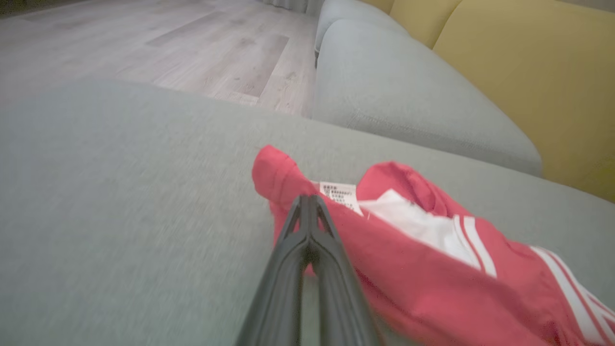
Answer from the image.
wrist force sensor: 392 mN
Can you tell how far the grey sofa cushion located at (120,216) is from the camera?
16.9 centimeters
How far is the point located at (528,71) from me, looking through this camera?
70.6 centimeters
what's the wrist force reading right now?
392 mN
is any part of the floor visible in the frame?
Yes, some of the floor is visible.
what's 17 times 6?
17 times 6 is 102.
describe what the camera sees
A gripper is over a red and white garment lying on a grey-green surface, with a grey and yellow sofa and a wood-look floor behind it.
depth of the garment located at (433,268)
14.2 centimeters
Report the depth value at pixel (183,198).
19.0 centimeters
